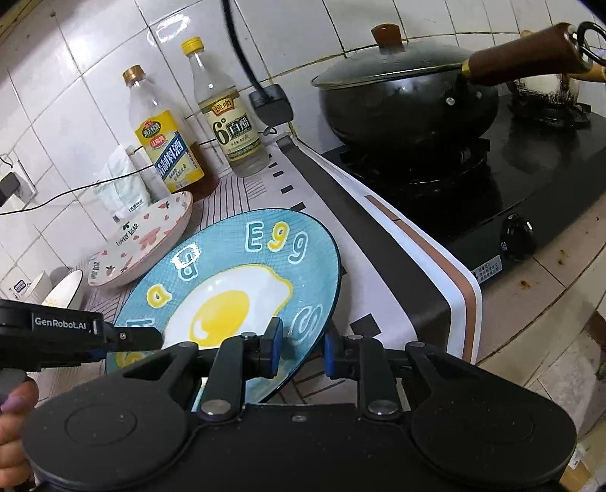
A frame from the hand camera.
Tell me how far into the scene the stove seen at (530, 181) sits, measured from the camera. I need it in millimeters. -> Looks like 266 mm.
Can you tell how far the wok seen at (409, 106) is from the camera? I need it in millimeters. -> Roughly 242 mm.
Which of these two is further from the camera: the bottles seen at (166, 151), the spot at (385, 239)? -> The bottles seen at (166, 151) sits farther back.
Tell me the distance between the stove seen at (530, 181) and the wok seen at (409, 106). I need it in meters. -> It's about 0.199 m.
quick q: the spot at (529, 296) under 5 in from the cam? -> nope
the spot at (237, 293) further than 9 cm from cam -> yep
